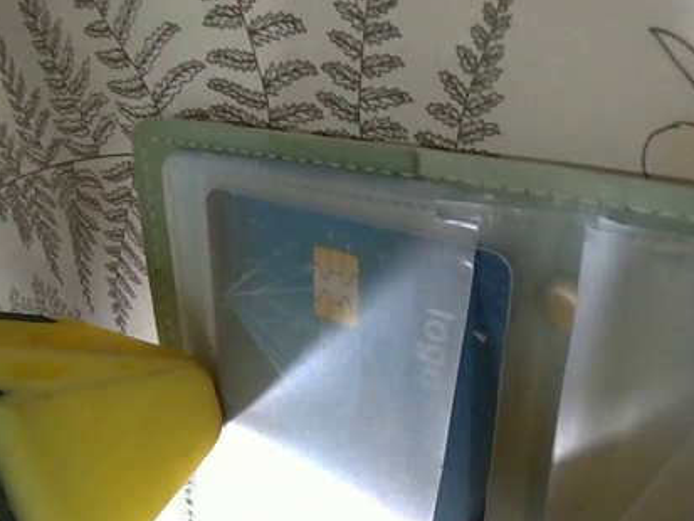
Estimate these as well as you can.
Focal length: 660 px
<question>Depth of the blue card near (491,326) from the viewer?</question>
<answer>84mm.</answer>
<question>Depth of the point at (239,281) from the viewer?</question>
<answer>115mm.</answer>
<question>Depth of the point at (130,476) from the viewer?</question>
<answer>102mm.</answer>
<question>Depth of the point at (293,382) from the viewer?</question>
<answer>111mm.</answer>
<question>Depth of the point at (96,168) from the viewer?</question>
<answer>141mm.</answer>
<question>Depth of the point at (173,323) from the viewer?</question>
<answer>136mm.</answer>
